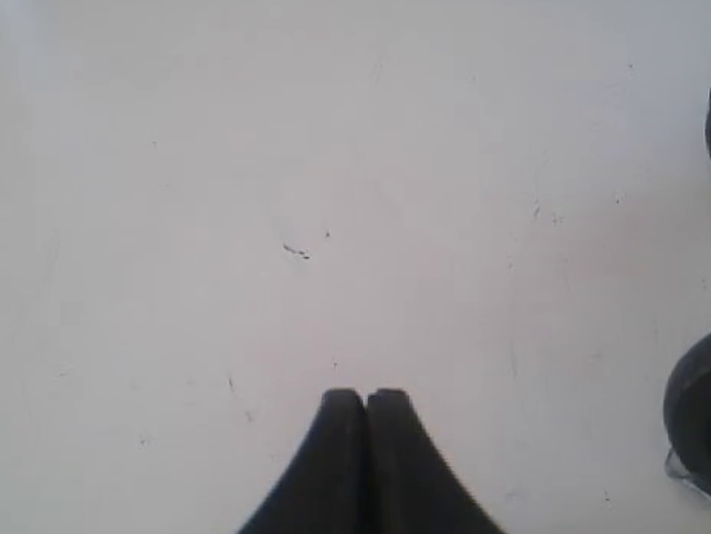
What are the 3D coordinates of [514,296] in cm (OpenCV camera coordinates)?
(6.3, 1.1, 29.9)

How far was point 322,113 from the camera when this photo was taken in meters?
0.392

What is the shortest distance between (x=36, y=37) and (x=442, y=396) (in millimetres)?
345

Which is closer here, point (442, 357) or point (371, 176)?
point (442, 357)

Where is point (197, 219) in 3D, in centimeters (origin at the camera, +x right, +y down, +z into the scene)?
(-7.0, -2.1, 33.4)

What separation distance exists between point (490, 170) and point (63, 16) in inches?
11.65

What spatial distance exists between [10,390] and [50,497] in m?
0.048

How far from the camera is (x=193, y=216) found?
0.335 metres

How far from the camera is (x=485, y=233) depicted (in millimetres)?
325

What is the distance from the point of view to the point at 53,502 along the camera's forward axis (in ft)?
0.792

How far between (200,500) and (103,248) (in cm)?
12.8

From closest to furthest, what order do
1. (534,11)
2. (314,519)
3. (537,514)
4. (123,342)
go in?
(314,519)
(537,514)
(123,342)
(534,11)

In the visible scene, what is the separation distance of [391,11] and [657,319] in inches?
10.63

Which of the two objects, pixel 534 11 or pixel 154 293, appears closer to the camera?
pixel 154 293

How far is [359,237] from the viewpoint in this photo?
0.324 metres

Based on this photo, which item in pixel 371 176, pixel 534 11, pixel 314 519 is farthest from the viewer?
pixel 534 11

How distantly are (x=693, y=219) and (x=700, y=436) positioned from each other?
0.134 metres

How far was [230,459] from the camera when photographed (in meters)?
0.250

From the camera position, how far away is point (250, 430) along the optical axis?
25.8 cm

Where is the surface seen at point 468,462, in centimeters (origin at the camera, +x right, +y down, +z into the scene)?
(3.7, 6.3, 24.8)

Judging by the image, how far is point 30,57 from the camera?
0.439 m

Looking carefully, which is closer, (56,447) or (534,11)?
(56,447)

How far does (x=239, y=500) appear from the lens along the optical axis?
24.1 centimetres
